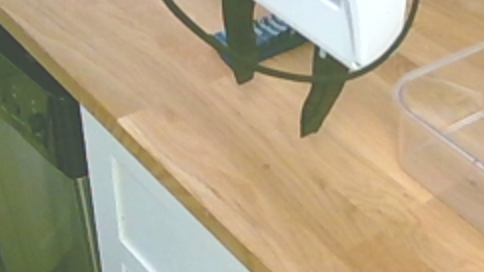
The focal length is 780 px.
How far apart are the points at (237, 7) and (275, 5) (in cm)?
6.1
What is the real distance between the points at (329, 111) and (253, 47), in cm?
9.2
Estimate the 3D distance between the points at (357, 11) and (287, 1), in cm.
7.8
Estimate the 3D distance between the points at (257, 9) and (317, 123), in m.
0.106
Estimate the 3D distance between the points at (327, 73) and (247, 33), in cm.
10.2
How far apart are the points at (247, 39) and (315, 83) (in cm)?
9.0
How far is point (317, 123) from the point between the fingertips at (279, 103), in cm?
5.1
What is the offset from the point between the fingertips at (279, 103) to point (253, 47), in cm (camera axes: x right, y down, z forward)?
-2.2, -4.7, 0.2
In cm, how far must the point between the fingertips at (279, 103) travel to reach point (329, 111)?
5.5
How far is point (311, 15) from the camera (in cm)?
55.0
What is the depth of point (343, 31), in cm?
53.1
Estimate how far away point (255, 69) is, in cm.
67.1
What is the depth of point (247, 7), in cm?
62.4
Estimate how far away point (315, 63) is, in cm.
57.9
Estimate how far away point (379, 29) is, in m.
0.519
